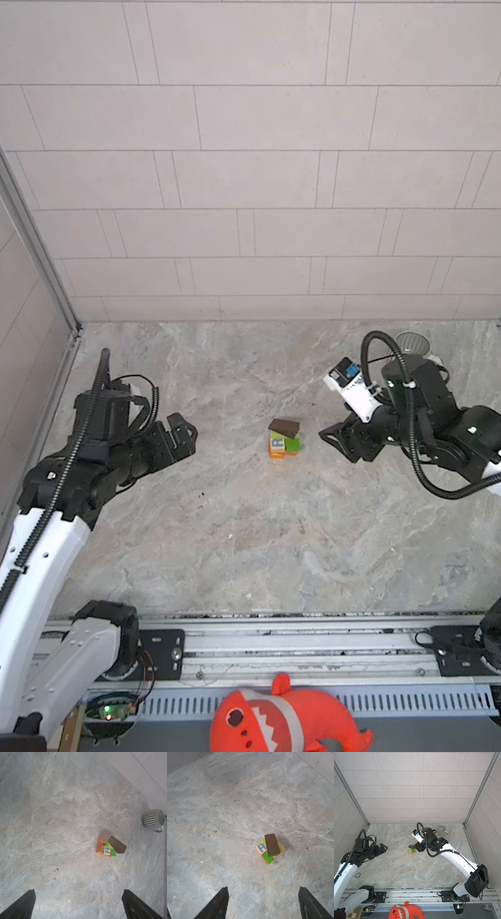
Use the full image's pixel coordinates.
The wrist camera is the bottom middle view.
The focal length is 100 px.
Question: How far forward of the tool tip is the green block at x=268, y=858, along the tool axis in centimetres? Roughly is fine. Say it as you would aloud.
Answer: seventeen centimetres

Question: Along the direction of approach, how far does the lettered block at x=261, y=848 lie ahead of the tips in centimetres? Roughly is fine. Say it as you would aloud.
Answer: nineteen centimetres

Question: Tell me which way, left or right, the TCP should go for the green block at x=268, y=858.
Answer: right

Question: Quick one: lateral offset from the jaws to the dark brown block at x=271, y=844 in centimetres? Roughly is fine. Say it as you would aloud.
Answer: right three centimetres

